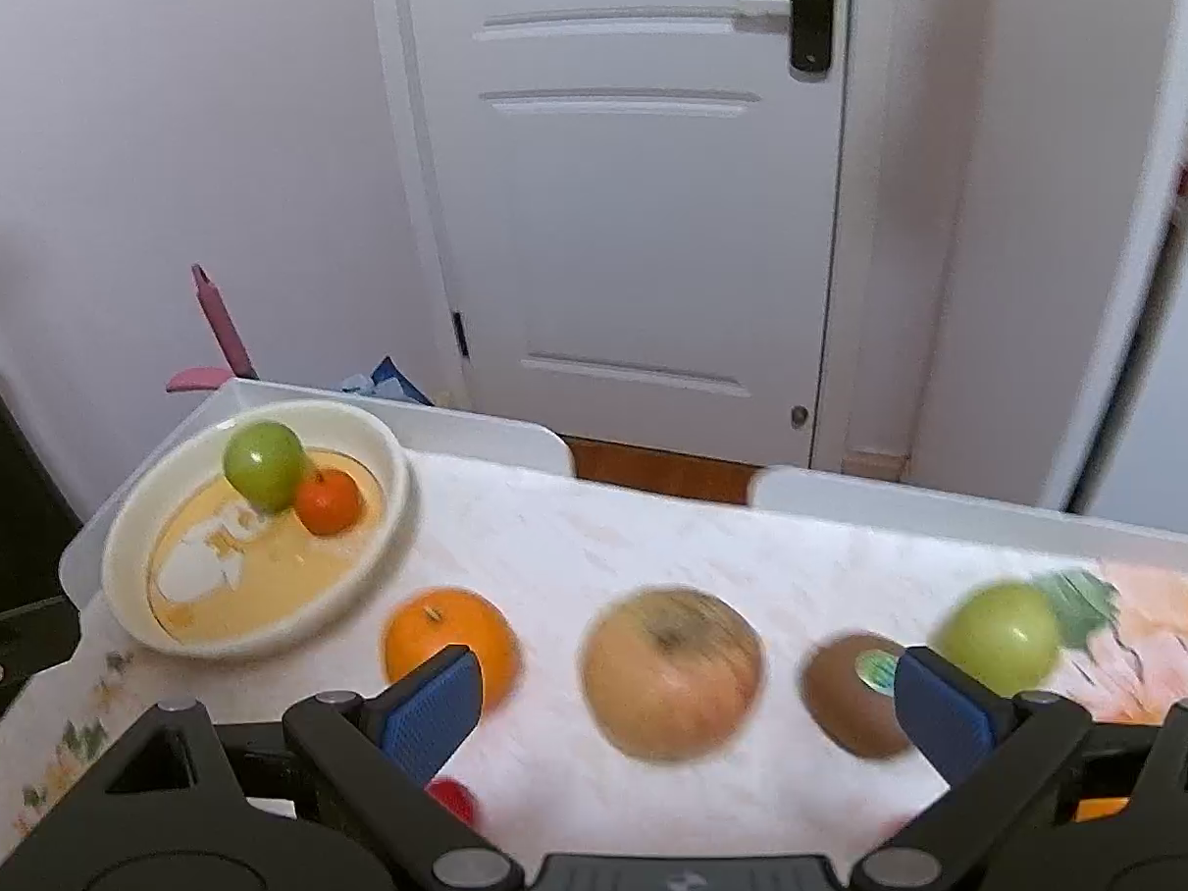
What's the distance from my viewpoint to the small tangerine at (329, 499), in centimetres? Looks like 37.9 cm.
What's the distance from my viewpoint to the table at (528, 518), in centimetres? Looks like 40.7 cm.
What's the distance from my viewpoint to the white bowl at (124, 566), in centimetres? Looks like 34.4 cm.
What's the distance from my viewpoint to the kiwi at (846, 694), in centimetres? Looks like 28.8 cm.
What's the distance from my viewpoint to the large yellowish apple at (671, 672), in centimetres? Looks like 26.3 cm.
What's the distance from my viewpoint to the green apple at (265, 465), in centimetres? Looks like 37.8 cm.
